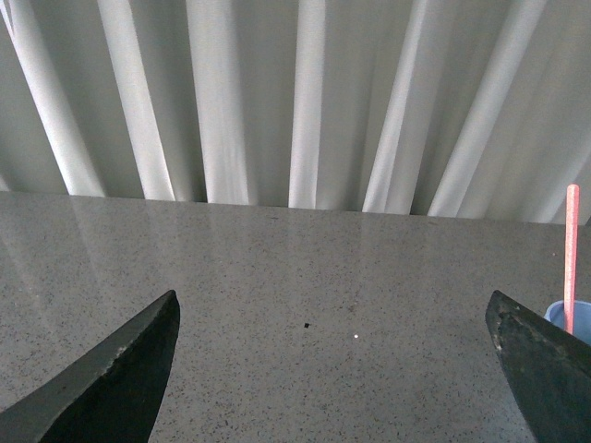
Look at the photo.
Q: gripper pushed 300 mm where it points... still short of the pink chopstick seen at [567, 311]? Answer yes or no.
A: No.
Q: In the image from the wrist camera, what shift lines the gripper up on the pink chopstick seen at [567, 311]? Roughly is fine.
A: 221 mm to the right and 146 mm down.
